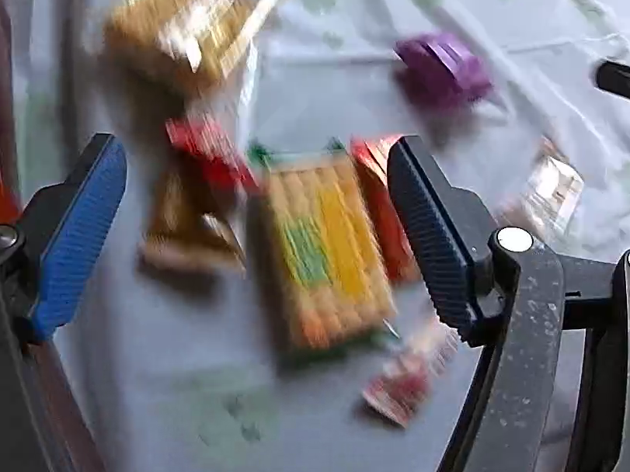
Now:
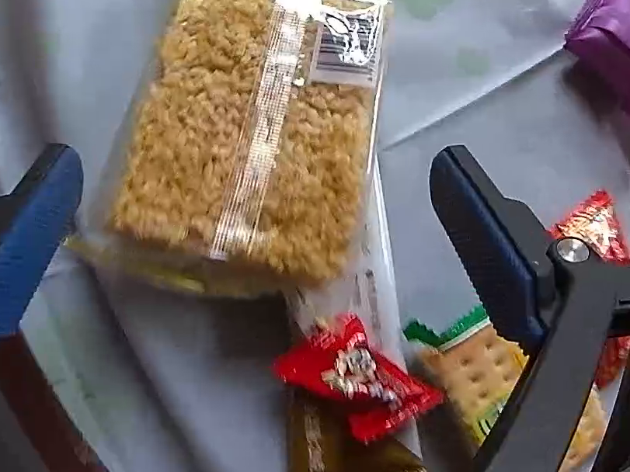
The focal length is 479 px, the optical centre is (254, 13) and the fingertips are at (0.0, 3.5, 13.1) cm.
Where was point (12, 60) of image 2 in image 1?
out of view
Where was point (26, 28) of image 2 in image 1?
out of view
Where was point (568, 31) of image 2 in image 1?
[401, 45]
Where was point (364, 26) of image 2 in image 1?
out of view
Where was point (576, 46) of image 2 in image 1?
[406, 56]
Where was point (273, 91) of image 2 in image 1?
out of view
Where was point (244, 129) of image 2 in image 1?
[194, 2]
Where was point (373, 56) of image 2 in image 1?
out of view
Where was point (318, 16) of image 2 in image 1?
out of view
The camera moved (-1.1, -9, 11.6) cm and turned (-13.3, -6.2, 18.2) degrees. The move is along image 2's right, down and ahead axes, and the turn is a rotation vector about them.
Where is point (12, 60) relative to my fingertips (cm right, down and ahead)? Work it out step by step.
Same point in image 1: out of view, so can't triangulate
Depth by eye ≈ 16.9 cm
Right of the camera ≈ -9.5 cm
Down from the camera ≈ 1.8 cm
Offset = (right, down, depth) - fingertips = (-9.5, 1.8, 16.9) - (0.0, 3.5, 13.1) = (-9.5, -1.7, 3.8) cm
Between the fingers? no
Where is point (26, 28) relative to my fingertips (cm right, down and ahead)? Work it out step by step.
Same point in image 1: out of view, so can't triangulate
Depth by eye ≈ 16.9 cm
Right of the camera ≈ -8.8 cm
Down from the camera ≈ 0.6 cm
Offset = (right, down, depth) - fingertips = (-8.8, 0.6, 16.9) - (0.0, 3.5, 13.1) = (-8.8, -2.9, 3.8) cm
Between the fingers? no
